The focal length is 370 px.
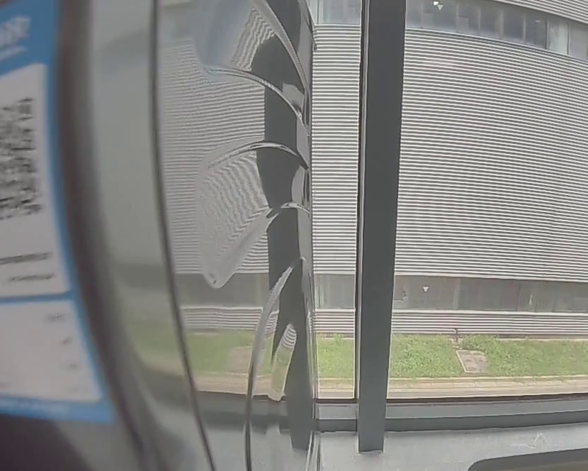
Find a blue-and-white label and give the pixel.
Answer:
(0,223)

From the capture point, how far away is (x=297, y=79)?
0.33 m

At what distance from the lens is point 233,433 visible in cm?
15.9

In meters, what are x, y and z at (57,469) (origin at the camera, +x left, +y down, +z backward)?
(0.086, 0.073, -0.101)

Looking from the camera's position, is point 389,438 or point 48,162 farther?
point 389,438

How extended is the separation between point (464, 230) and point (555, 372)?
0.54 metres

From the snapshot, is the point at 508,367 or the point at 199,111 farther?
the point at 508,367

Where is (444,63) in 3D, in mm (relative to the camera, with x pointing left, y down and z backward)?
(-314, -400, -778)

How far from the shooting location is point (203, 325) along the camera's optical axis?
0.14 metres

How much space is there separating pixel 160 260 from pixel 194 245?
0.02 m

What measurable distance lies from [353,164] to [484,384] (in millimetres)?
703

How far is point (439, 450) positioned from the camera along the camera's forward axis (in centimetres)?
76.9

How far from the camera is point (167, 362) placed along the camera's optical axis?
109 mm

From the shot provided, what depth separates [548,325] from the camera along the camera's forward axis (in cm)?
83.7

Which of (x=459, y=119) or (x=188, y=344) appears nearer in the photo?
(x=188, y=344)

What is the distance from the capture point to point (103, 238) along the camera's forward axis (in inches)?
3.43

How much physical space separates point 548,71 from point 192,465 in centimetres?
100.2

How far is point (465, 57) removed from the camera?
2.518 feet
